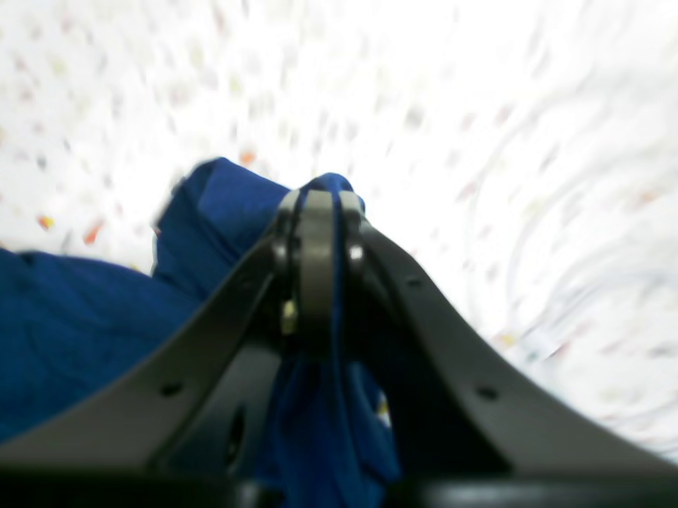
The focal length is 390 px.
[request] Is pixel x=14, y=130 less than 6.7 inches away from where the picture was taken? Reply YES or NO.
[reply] NO
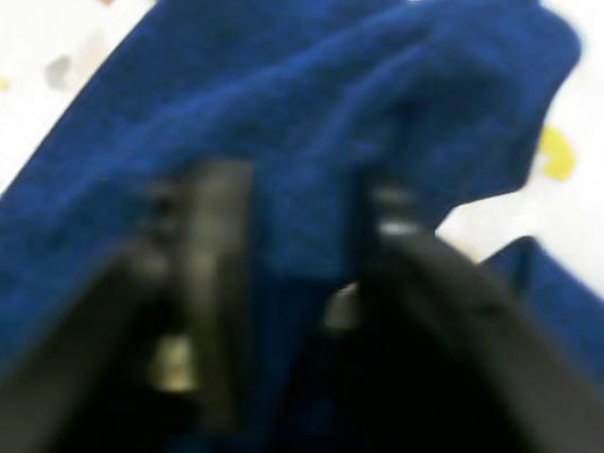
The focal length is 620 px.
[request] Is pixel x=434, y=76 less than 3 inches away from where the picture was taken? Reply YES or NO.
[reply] NO
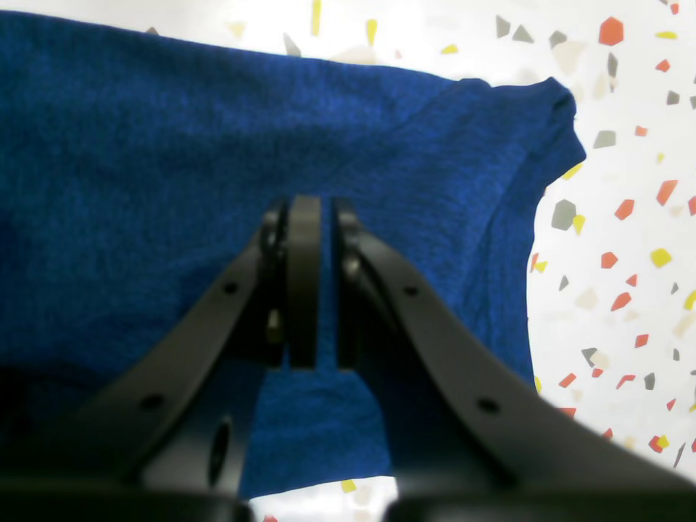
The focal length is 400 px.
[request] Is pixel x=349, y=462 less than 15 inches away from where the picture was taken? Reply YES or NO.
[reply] YES
